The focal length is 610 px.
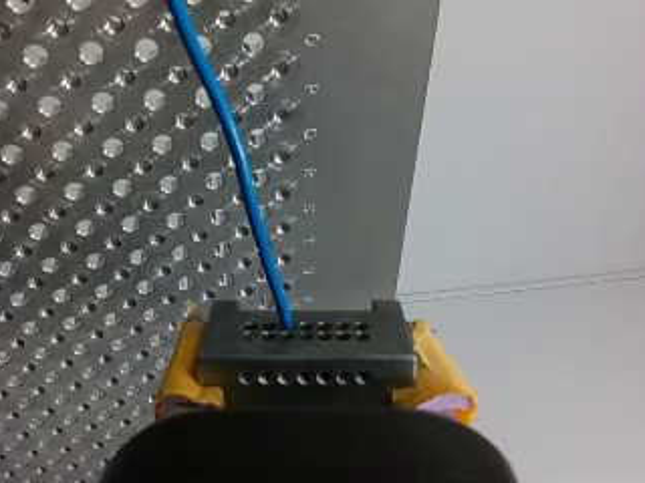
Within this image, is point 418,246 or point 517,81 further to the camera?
point 418,246

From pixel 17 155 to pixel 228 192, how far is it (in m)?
0.087

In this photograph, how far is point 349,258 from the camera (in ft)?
1.017

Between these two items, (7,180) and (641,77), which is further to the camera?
(641,77)

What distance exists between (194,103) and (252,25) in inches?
1.53

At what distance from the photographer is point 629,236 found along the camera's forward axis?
129.9cm

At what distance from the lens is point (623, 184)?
1.206 m

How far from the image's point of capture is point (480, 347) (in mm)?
1208

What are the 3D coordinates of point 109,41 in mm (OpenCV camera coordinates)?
(-78, -73, 222)

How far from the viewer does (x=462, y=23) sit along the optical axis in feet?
3.055

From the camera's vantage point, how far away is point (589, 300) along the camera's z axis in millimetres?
1307

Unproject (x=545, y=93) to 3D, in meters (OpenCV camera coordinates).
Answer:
(0.371, -0.247, 1.044)

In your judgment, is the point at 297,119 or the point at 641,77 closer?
the point at 297,119

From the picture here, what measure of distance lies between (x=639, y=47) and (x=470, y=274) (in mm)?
515

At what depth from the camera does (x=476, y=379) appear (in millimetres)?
1145

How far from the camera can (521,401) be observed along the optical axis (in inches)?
43.47

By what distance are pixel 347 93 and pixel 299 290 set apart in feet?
0.367
